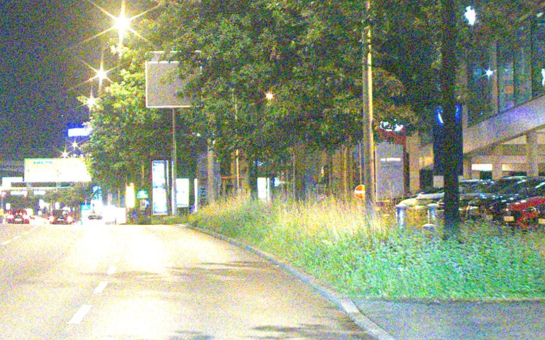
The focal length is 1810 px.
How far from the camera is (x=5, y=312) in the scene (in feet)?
70.8

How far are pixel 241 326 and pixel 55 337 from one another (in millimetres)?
2482

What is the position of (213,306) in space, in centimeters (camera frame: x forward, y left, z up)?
(2291, 75, -172)

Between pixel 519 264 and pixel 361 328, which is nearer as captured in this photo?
pixel 361 328

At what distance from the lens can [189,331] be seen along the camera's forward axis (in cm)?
1908

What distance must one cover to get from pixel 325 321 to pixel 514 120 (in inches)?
1912

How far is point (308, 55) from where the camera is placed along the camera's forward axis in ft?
149

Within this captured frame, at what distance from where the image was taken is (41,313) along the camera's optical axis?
21.5 meters

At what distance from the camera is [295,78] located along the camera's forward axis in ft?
151

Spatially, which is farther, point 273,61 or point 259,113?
point 259,113

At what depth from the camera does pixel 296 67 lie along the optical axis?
151 ft

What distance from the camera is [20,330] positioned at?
62.3ft

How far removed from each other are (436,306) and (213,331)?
339cm

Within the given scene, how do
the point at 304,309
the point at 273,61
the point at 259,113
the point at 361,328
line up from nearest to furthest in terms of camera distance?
1. the point at 361,328
2. the point at 304,309
3. the point at 273,61
4. the point at 259,113

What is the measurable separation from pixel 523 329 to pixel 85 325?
4.92 meters

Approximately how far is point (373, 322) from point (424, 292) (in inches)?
84.2

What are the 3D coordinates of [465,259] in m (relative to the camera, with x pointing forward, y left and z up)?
(22.00, -2.34, -1.08)

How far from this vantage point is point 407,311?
20900 millimetres

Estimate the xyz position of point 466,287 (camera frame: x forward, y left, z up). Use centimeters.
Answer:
(2166, -231, -140)

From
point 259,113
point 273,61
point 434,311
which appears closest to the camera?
point 434,311

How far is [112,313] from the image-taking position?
70.7 ft

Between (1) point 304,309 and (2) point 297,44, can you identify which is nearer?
(1) point 304,309

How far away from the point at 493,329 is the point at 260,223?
1367 inches
